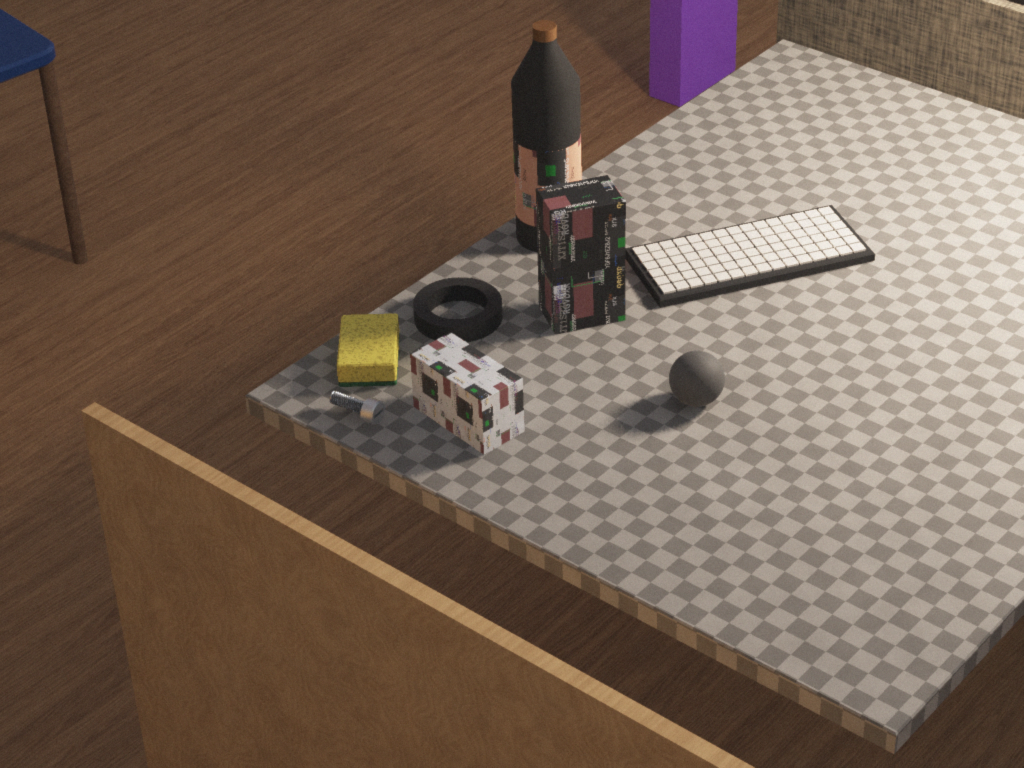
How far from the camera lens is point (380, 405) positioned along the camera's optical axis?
2.54 metres

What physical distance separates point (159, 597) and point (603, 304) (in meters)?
0.66

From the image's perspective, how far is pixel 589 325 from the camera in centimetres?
268.9

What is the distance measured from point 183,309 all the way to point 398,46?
42.89 inches

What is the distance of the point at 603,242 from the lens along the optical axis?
103.24 inches

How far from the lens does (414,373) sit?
2534 millimetres

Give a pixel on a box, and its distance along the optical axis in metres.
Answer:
[581, 254], 2.623 metres

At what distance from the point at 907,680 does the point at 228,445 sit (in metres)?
1.75

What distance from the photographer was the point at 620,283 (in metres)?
2.67

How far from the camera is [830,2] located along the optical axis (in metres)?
3.20

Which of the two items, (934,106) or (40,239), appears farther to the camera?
(40,239)

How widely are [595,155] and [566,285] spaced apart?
1.80m

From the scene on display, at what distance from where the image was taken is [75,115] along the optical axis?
4.61 meters

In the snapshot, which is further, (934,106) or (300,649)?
(934,106)

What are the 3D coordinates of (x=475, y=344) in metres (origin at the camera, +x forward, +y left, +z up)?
(2.670, 0.045, 0.049)

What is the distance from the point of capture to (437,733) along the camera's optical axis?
223.3 cm

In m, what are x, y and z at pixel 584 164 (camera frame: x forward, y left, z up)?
(4.383, -0.148, 0.449)

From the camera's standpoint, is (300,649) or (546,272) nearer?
(300,649)

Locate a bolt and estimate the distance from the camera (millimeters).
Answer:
[365,409], 2527 millimeters
